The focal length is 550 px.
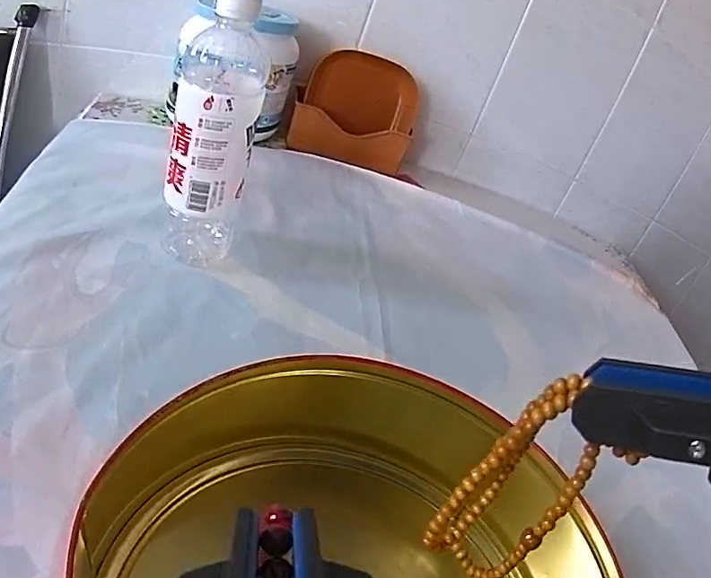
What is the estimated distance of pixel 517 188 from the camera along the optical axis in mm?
853

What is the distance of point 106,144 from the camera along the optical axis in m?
0.562

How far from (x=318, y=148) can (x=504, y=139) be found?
301 millimetres

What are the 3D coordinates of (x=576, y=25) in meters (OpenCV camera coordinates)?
(0.328, -0.392, 0.691)

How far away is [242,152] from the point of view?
1.286 feet

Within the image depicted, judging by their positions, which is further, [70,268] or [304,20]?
[304,20]

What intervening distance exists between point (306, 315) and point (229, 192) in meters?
0.116

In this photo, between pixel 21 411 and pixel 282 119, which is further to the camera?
pixel 282 119

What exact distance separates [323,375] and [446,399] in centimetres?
7.1

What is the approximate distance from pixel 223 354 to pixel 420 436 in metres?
0.150

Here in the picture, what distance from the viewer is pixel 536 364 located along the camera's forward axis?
0.513m

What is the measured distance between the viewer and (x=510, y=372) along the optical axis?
486 millimetres

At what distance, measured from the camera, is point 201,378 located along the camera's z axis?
35.1 centimetres

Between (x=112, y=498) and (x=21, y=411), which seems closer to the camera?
(x=112, y=498)

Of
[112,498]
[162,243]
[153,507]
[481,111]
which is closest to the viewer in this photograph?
[112,498]

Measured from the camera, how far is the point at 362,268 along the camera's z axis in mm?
526

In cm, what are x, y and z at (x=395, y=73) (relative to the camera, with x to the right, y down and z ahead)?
(5.9, -28.5, 68.5)

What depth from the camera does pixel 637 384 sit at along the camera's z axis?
0.466 ft

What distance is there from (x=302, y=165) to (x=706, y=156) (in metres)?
0.724

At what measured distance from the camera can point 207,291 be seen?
0.424 m

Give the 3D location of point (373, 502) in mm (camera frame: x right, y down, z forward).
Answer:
(13, 129, 318)

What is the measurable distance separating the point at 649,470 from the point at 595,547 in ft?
0.834

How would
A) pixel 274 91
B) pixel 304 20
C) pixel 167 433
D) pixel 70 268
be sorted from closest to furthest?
pixel 167 433
pixel 70 268
pixel 274 91
pixel 304 20
